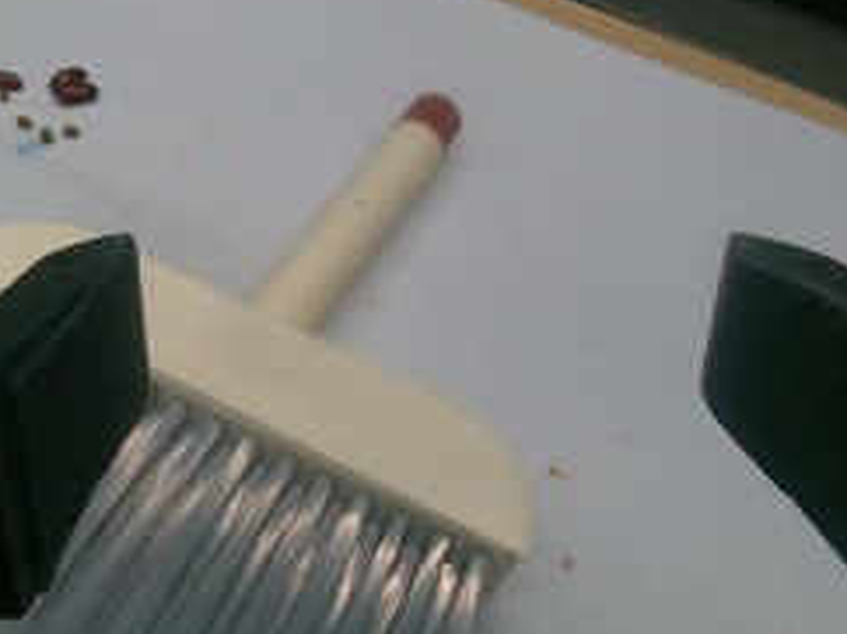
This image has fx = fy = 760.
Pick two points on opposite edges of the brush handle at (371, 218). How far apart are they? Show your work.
Real size ≈ 2.2 cm
Opposite edges: (339, 193), (391, 234)
Size in the image = √((391 − 339)² + (234 − 193)²) = 66 px
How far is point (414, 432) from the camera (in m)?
0.179
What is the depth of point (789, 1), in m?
1.453
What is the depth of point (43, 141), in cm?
26.2
